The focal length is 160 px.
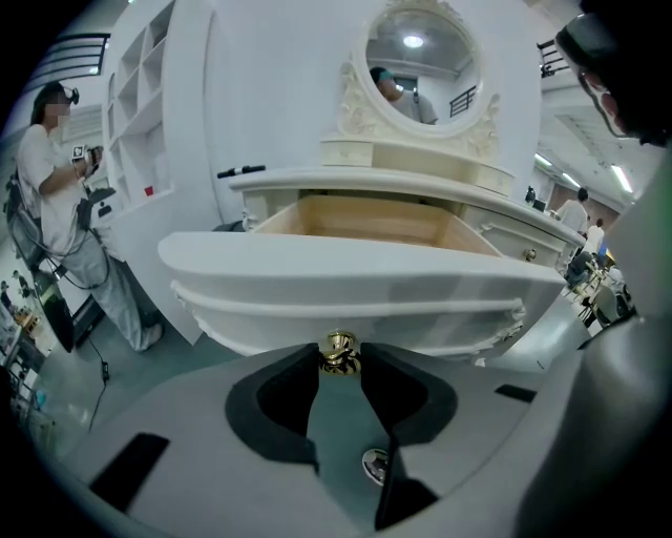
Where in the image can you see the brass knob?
(339, 347)

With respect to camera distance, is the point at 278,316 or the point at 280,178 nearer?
the point at 278,316

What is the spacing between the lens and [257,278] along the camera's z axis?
8.6cm

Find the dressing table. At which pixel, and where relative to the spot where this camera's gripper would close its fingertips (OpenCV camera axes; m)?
(398, 183), offset (0.089, -0.189, 0.122)

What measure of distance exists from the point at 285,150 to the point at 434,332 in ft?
2.582

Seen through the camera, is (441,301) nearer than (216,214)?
Yes

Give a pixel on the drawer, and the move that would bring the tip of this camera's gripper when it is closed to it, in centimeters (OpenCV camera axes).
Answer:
[348,278], offset (-0.3, -4.7, -2.5)

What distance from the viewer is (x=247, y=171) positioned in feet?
1.938

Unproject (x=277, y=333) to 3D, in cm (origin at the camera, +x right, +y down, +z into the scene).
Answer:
(-4.3, 4.8, 10.5)

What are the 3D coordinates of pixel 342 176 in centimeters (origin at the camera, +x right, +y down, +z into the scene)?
(0.7, -14.5, 23.5)

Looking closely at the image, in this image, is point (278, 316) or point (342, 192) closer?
point (278, 316)

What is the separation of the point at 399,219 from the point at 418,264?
279mm

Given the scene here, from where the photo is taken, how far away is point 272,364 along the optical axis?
0.209 ft

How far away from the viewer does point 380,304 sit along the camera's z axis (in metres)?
0.093

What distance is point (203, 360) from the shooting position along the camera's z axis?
24.08 inches

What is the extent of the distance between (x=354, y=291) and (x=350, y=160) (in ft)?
1.695

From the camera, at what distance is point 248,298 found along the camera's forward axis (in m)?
0.093

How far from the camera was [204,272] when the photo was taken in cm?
8.6

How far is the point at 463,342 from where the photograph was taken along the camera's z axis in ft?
0.366

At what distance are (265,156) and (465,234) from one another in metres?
0.800
